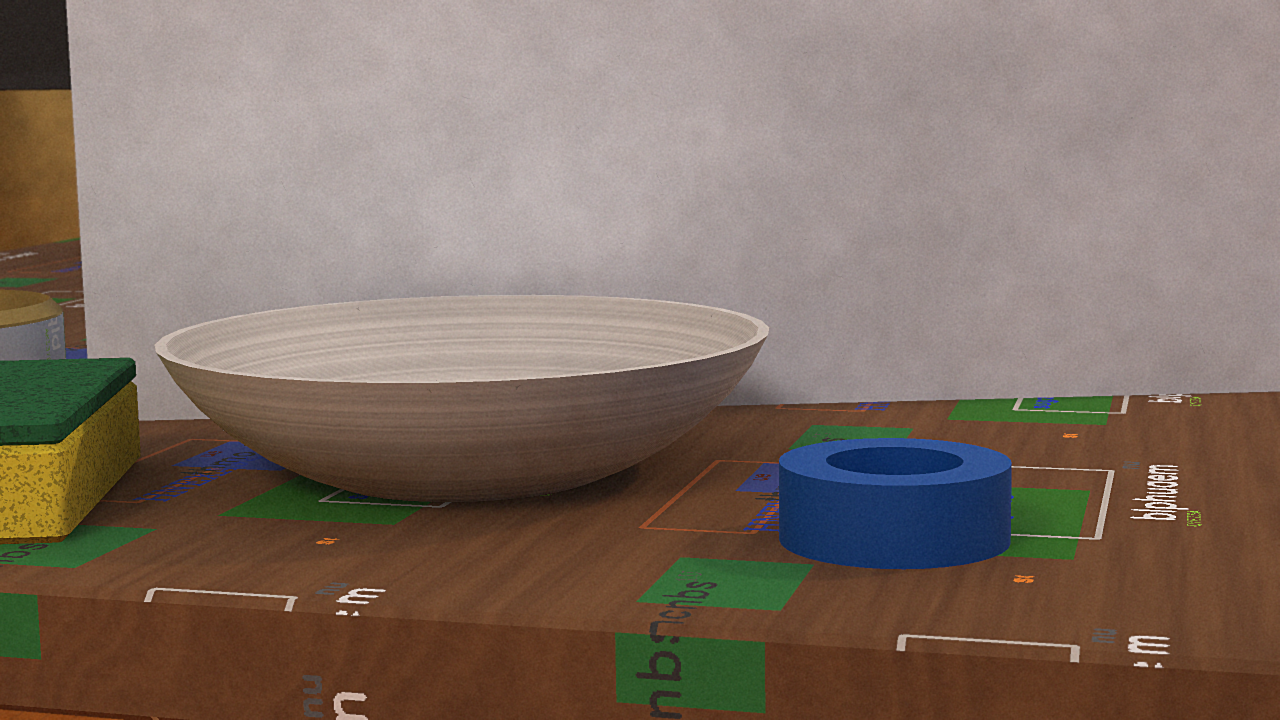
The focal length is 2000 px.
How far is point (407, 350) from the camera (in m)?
0.618
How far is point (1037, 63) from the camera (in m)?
0.638
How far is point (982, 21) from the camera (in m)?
0.635
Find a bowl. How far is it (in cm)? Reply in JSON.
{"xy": [463, 417], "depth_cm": 47.4}
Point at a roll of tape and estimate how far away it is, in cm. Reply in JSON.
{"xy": [895, 505], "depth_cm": 44.3}
